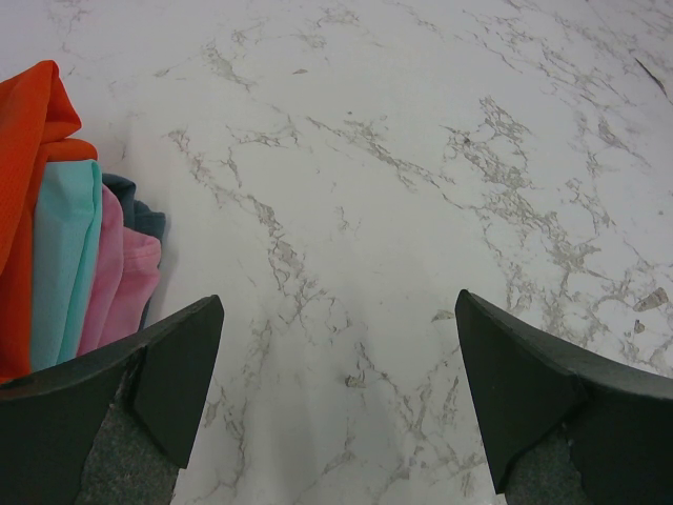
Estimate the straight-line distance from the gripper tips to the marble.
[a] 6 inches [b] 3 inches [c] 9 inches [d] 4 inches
[a]
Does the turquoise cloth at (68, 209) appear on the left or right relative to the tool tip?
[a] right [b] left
[b]
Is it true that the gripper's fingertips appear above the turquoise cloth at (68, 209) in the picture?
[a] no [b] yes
[a]
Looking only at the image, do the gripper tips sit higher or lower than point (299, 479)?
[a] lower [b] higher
[b]
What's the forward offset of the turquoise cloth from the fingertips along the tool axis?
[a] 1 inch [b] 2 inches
[b]
